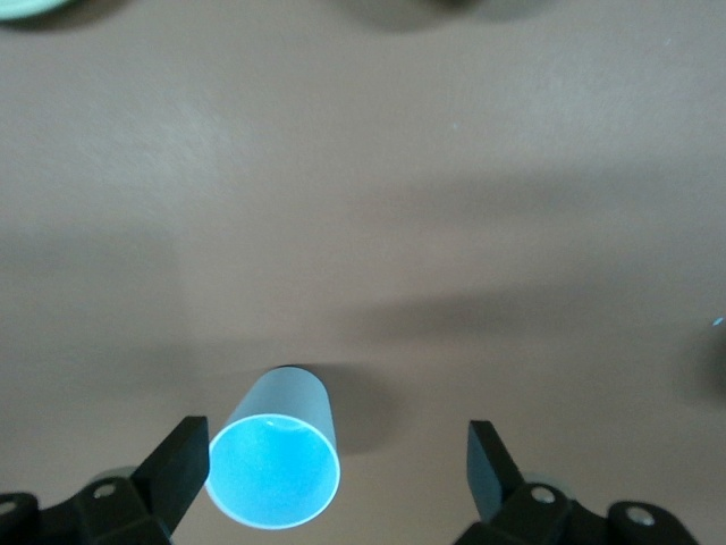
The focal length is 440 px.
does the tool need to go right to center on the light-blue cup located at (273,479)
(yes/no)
no
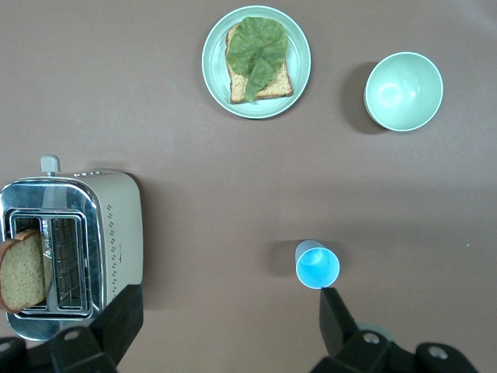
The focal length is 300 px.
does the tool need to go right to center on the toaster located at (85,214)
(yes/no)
no
